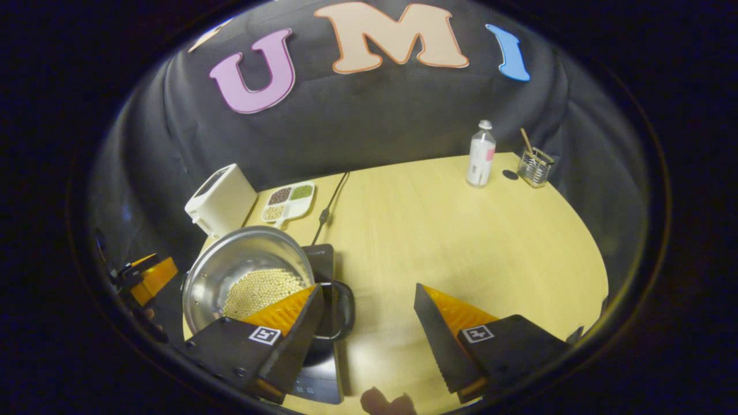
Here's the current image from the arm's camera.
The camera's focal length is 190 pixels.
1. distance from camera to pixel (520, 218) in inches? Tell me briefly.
About 12.7 inches.
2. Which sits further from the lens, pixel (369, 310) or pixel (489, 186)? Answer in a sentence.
Pixel (489, 186) is further.
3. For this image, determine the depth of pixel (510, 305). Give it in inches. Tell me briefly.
Roughly 7.9 inches from the viewpoint.
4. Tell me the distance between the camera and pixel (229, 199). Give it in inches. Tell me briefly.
Estimated at 16.0 inches.
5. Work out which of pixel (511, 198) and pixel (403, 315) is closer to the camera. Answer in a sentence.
The nearer one is pixel (403, 315).
